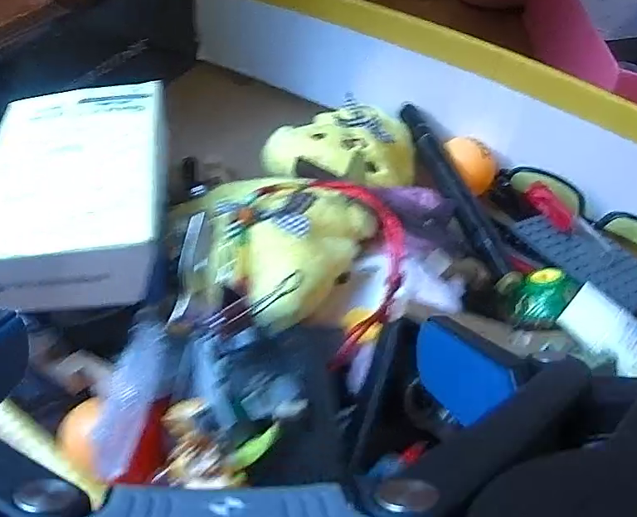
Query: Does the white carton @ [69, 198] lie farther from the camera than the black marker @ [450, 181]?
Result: no
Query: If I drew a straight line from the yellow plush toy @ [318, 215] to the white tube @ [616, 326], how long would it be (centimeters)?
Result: 14.9 cm
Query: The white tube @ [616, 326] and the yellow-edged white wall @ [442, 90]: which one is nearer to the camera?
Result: the white tube
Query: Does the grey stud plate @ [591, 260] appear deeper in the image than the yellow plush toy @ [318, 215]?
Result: yes
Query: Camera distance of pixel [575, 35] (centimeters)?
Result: 45.0 cm
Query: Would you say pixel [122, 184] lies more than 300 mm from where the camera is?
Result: no
